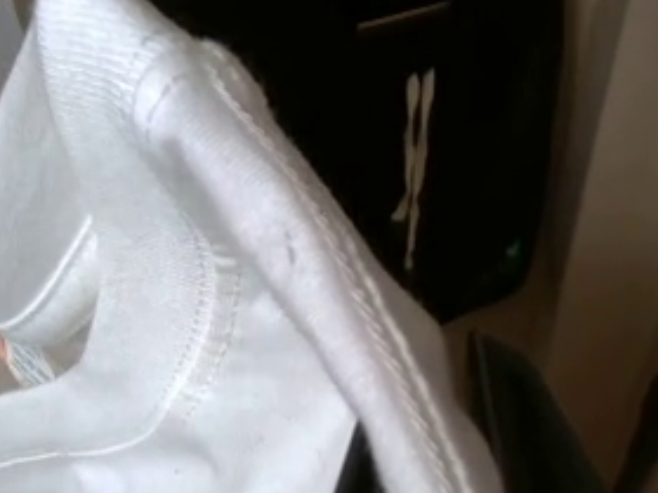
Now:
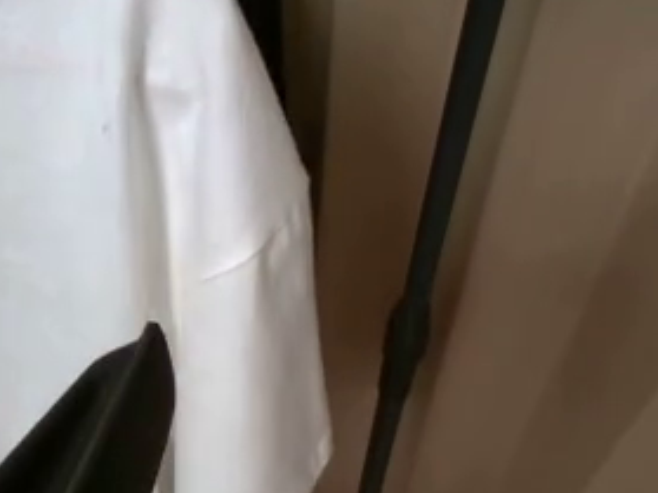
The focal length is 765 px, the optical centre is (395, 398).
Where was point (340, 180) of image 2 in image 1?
[593, 240]
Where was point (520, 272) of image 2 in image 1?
out of view
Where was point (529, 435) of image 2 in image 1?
out of view
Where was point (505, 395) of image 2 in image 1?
out of view
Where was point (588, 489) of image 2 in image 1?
out of view
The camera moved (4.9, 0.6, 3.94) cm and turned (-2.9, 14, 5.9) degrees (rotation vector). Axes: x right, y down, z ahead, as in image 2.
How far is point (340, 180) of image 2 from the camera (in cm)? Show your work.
In image 1: (593, 240)
Lens distortion: small
Corrected for the turn = (593, 240) rotated by (2.9, -14, -5.9) degrees = (385, 195)
Parallax in x = 385 − 340 = 45 px
Pixels from centre = 385 − 395 = -10 px
Depth = (focal length × move right − pixels from centre × move ahead) / parallax = (765 × 4.9 − (-10) × 3.94) / 45 = (3748.5 − (-39.4)) / 45 = 3787.9 / 45 = 84.2 cm
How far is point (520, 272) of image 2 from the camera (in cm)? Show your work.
In image 1: out of view, so can't triangulate
Depth ≈ 79.8 cm
